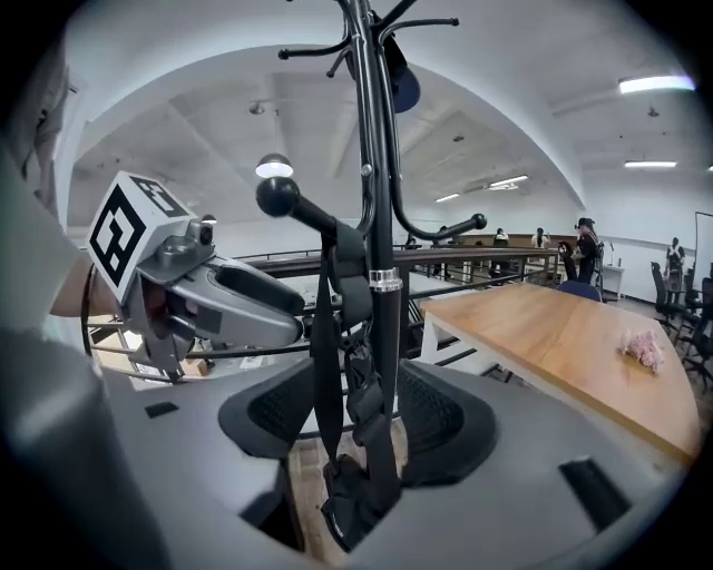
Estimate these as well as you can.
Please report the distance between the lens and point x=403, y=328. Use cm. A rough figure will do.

83 centimeters.

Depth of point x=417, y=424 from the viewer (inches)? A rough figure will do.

3 inches.

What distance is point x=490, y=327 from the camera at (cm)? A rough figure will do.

45 centimeters.

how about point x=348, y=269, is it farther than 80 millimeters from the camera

Yes.

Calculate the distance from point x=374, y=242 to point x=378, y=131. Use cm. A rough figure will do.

13 centimeters.

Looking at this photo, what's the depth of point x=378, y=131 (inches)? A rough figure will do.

6 inches.

